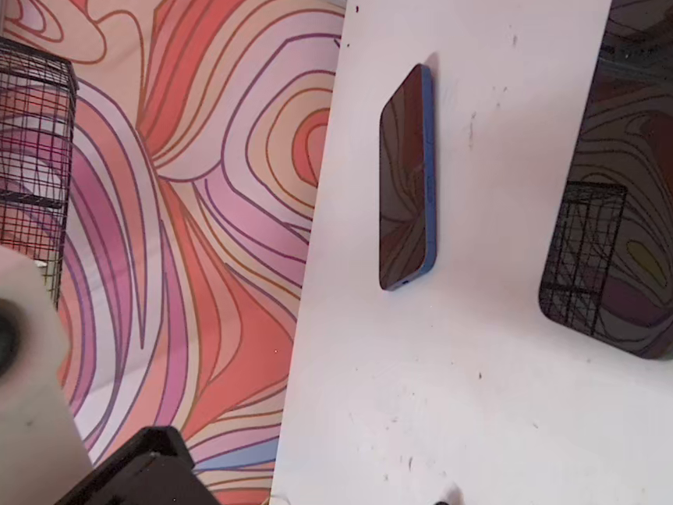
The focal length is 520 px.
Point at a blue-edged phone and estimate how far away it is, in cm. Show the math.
Pixel: (408, 130)
Opposite edges: (407, 76), (407, 281)
Size in pixels = 281 - 76 = 205 px
Physical size ~ 15.3 cm
Distance = focal length * physical size / size in pixels = 520 * 15.3 / 205 = 38.8 cm
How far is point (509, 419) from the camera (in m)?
0.26
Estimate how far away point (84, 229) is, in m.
0.60
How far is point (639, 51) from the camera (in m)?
0.21
